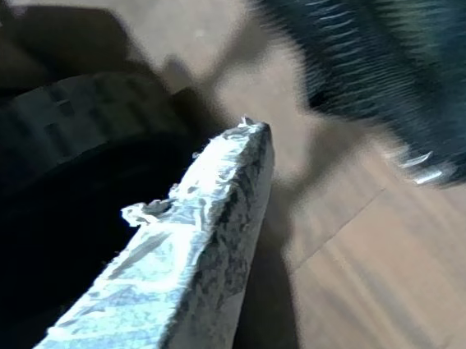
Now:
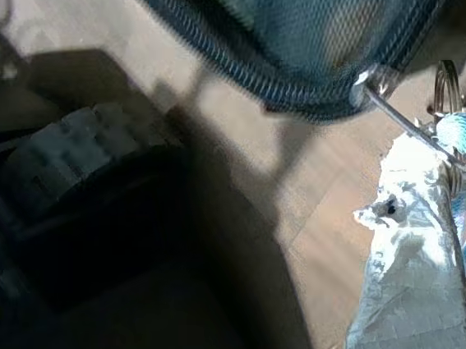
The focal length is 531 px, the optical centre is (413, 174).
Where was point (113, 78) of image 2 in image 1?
[115, 46]
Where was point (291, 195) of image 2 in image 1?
[313, 209]
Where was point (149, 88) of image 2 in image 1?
[158, 63]
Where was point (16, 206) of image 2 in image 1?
out of view
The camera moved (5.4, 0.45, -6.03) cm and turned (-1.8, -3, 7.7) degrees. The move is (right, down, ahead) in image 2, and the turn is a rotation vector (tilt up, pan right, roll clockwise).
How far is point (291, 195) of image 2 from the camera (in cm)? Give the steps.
Match in image 1: (313, 209)
Lens distortion: small
Without the rotation = (313, 209) rotated by (1.8, 3, -7.7) degrees = (346, 203)
Parallax in x = 346 - 291 = 55 px
Pixels from centre = 346 - 413 = -67 px
Depth = (focal length * move right - pixels from centre * move ahead) / parallax = (531 * 5.4 - (-67) * (-6.03)) / 55 = (2867.4 - 404.01) / 55 = 2463.39 / 55 = 44.8 cm
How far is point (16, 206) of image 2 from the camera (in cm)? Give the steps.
Match in image 1: out of view, so can't triangulate
Depth by eye: about 37.5 cm
